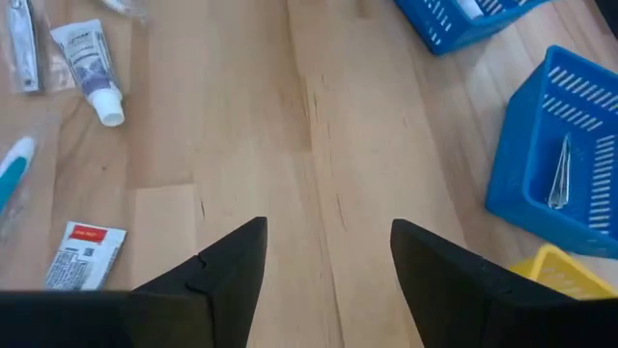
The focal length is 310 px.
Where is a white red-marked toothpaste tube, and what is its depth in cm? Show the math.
Pixel: (87, 254)
Opposite edges: (59, 248), (109, 269)
Span in pixels = sqrt((109 - 59)^2 + (269 - 248)^2) = 54 px
Actual span ≈ 3.4 cm
Depth = focal length * actual span / span in pixels = 310 * 3.4 / 54 = 19.5 cm
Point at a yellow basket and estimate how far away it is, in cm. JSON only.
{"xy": [554, 270], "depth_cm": 20.2}
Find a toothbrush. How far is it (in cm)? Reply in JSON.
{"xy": [15, 163], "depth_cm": 20.6}
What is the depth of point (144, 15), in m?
0.270
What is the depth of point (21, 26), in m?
0.235
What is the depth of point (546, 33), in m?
0.349
